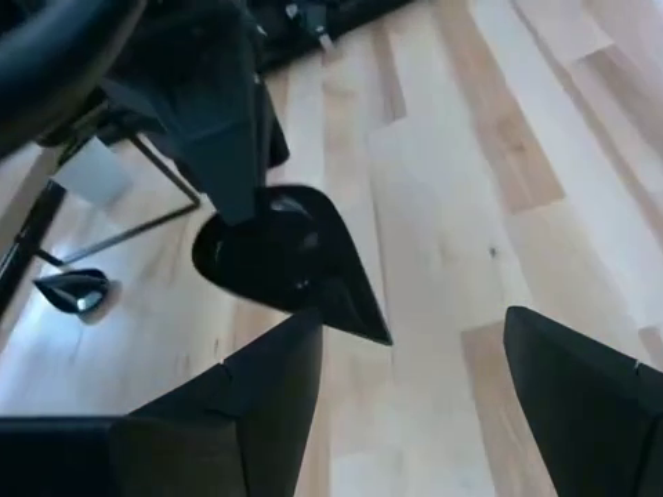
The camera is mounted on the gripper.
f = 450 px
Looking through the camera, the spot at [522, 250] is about 274 millimeters away.
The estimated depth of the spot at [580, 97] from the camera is 325 millimeters.
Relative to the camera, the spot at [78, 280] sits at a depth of 473 millimeters.
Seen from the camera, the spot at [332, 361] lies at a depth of 294 millimeters.
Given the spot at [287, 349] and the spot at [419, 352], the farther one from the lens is the spot at [419, 352].
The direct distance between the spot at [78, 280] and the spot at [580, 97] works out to 491 millimeters.
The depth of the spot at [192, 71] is 170 millimeters.
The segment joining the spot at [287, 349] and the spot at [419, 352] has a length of 201 millimeters.
